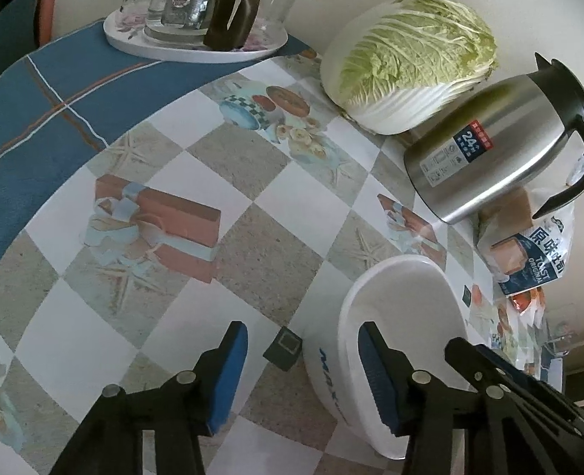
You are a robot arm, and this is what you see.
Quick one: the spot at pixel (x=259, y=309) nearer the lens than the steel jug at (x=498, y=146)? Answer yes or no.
yes

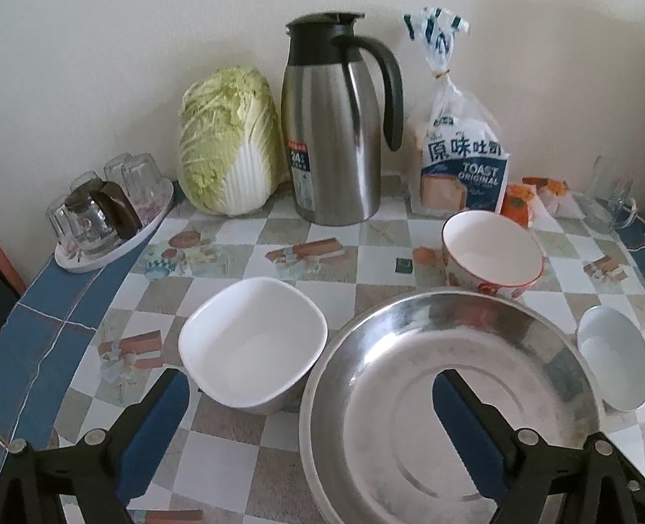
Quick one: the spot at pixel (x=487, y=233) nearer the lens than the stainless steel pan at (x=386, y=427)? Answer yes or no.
no

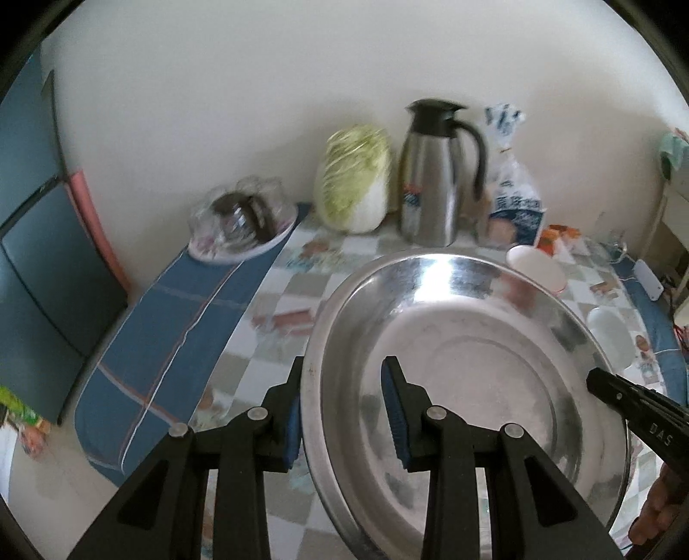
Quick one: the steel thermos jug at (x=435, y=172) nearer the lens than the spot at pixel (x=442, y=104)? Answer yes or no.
no

